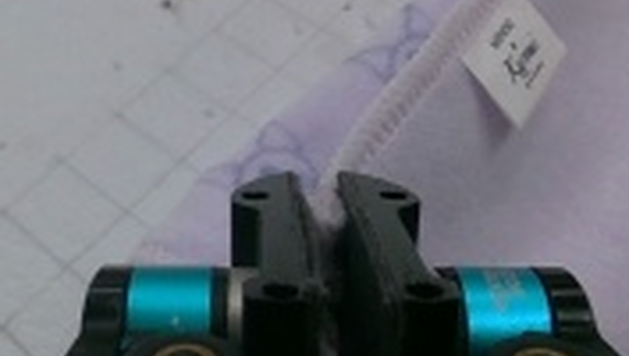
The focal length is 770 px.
Say which is nearer to the lens: the point at <83, 69> or the point at <83, 222>.
Answer: the point at <83, 222>
distance from camera to the point at <133, 250>, in inches?
Answer: roughly 7.0 inches
Looking at this photo, what's the depth of the point at <431, 322>, in inches?
Answer: roughly 3.2 inches
How far away from the viewer does the point at <470, 329> sit, in inches?
Answer: roughly 3.3 inches
Tell me if the point at <399, 275> is beyond 6 inches from the camera.
Answer: no
I want to know how far the point at <83, 222> is from the point at <431, 322>. (in inches)
Answer: roughly 4.8 inches
What's the range from the camera to the point at <421, 307>, in inches?
Answer: roughly 3.2 inches
For the log: distance between the point at <421, 307> and the point at <470, 329>, in inches?
Answer: roughly 0.3 inches
